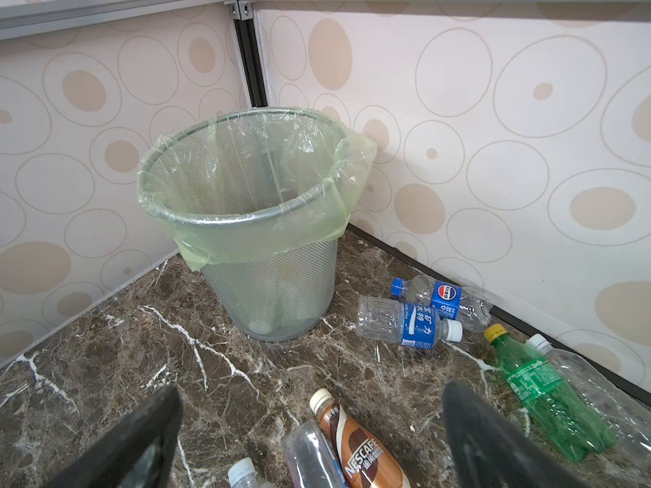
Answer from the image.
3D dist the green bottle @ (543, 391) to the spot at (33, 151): 81 cm
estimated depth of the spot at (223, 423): 39 cm
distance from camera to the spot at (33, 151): 42 cm
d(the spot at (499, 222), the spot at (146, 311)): 66 cm
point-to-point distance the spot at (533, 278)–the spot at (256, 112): 52 cm
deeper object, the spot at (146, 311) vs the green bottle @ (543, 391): the spot at (146, 311)
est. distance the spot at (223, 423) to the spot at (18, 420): 33 cm
